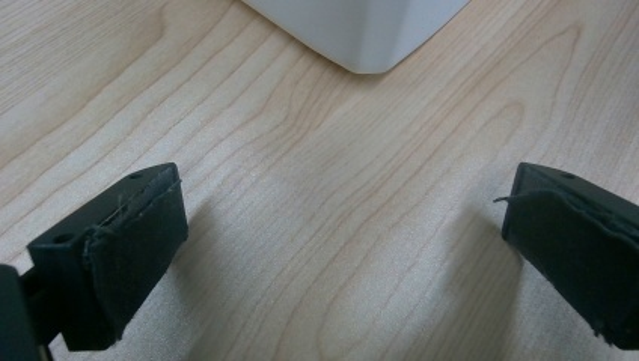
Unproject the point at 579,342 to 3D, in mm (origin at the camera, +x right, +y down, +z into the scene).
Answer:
(67, 42, 84)

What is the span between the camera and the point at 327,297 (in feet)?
0.304

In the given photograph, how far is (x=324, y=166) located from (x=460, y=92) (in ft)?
0.193

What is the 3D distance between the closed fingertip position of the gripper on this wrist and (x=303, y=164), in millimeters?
17

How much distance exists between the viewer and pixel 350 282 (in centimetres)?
9.4

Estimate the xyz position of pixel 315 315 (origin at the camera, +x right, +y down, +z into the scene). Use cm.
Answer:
(-0.1, 3.7, 9.1)

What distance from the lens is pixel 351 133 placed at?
11.4 cm

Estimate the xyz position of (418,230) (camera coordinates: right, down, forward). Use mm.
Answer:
(30, 15, 100)

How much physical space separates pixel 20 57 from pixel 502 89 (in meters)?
0.185

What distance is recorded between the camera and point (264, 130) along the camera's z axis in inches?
4.48

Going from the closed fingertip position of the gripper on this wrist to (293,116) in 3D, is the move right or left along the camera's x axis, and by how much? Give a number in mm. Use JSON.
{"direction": "left", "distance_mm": 19}

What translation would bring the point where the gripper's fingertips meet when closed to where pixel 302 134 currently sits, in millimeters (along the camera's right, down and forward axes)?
(-16, -18, 2)

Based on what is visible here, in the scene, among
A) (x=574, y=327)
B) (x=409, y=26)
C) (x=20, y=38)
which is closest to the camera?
(x=574, y=327)

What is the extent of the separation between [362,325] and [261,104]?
0.080 m

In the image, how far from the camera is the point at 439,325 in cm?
9.0

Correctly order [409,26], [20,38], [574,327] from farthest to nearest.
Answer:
1. [20,38]
2. [409,26]
3. [574,327]

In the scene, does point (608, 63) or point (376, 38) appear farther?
point (608, 63)

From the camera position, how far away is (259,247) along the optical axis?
0.098 meters

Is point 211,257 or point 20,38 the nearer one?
point 211,257

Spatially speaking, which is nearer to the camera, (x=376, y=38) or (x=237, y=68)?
(x=376, y=38)

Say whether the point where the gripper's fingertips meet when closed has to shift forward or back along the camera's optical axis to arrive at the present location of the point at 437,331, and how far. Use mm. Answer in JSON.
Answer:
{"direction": "back", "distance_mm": 22}

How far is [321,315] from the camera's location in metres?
0.091

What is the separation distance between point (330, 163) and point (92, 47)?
0.350 ft

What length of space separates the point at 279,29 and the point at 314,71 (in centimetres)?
2.6

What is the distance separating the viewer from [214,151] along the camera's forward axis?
110mm

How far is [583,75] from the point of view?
0.124m
